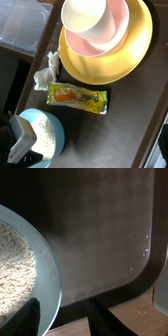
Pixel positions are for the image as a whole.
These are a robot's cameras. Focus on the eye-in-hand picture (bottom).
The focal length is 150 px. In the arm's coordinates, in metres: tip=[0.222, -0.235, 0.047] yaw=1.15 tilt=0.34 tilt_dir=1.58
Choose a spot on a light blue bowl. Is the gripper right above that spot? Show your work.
Light blue bowl: pixel (51, 275)
Where the gripper would land: (52, 289)
Error right in the image ≈ 0.000 m
Error up in the image ≈ 0.009 m
Image right, in the arm's axes = (cos(yaw), sin(yaw)) = (cos(1.15), sin(1.15)) = (0.408, 0.913)
Image up, in the arm's axes = (-sin(yaw), cos(yaw)) = (-0.913, 0.408)
Move = error right × image right + error up × image up = 0.000 × (0.408, 0.913) + 0.009 × (-0.913, 0.408) = (-0.008, 0.004) m
New position = tip + move = (0.222, -0.235) + (-0.008, 0.004) = (0.214, -0.231) m
Length of the move = √((-0.008)² + 0.004²) = 0.009 m
Lined up (within 0.02 m)? 0.009 < 0.02, so yes
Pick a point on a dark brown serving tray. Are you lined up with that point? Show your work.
Dark brown serving tray: pixel (107, 238)
Where the gripper would land: (52, 289)
Error right in the image ≈ 0.067 m
Error up in the image ≈ 0.028 m
Image right, in the arm's axes = (cos(yaw), sin(yaw)) = (cos(1.15), sin(1.15)) = (0.408, 0.913)
Image up, in the arm's axes = (-sin(yaw), cos(yaw)) = (-0.913, 0.408)
Move = error right × image right + error up × image up = 0.067 × (0.408, 0.913) + 0.028 × (-0.913, 0.408) = (0.002, 0.073) m
New position = tip + move = (0.222, -0.235) + (0.002, 0.073) = (0.224, -0.162) m
Length of the move = √(0.002² + 0.073²) = 0.073 m
Lined up (within 0.02 m)? 0.073 ≥ 0.02, so no
